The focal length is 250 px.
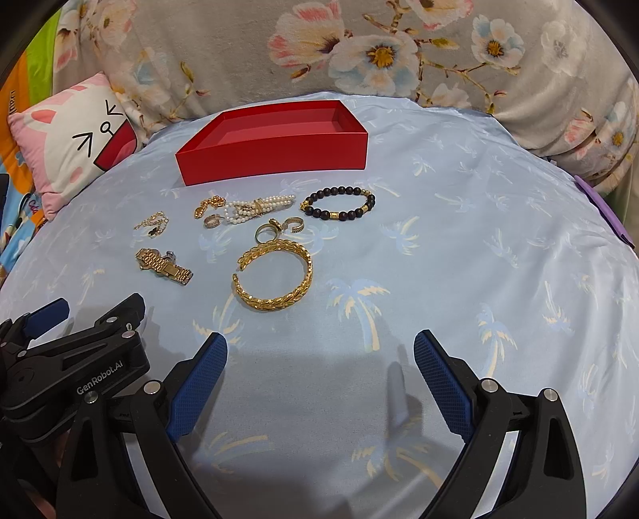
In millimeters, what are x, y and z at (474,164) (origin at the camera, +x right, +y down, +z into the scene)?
(254, -173, 327)

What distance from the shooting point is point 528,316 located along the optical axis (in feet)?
0.46

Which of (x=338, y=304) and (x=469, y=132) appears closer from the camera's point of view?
(x=338, y=304)

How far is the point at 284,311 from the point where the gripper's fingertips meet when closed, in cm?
3.6

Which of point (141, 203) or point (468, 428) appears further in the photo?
point (141, 203)

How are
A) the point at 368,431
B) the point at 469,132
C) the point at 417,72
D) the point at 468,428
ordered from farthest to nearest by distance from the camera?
the point at 417,72 > the point at 469,132 > the point at 368,431 > the point at 468,428

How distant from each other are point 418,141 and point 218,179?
31.6cm

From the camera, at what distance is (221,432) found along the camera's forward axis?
10.0 centimetres

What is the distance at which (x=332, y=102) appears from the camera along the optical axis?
0.41m

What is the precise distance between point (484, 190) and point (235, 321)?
332 mm

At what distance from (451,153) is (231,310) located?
1.308ft

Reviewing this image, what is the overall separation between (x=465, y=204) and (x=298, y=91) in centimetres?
50.5

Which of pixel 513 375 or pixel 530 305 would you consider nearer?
pixel 513 375

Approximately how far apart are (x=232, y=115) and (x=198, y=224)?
0.33 metres

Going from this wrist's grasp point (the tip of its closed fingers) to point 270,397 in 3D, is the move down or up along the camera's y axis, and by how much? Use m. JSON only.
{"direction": "down", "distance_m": 0.032}

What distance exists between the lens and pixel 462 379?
7.1cm

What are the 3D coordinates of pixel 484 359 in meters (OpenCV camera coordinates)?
(0.102, 0.057, 0.123)

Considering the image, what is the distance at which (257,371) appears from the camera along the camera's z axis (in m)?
0.13

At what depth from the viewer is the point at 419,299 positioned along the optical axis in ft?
0.51

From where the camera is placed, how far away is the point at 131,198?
28.0cm

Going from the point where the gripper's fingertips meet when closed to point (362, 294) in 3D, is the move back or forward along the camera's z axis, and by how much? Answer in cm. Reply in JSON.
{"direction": "forward", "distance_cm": 3.2}

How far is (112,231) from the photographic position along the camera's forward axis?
0.738 feet

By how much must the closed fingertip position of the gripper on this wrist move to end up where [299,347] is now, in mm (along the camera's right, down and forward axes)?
(-14, 9, 7)

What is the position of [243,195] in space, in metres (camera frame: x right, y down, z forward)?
(-0.086, -0.081, 0.255)

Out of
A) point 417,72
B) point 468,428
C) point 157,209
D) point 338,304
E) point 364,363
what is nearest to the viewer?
point 468,428

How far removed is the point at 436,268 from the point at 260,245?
0.453ft

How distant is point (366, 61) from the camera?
42.4 centimetres
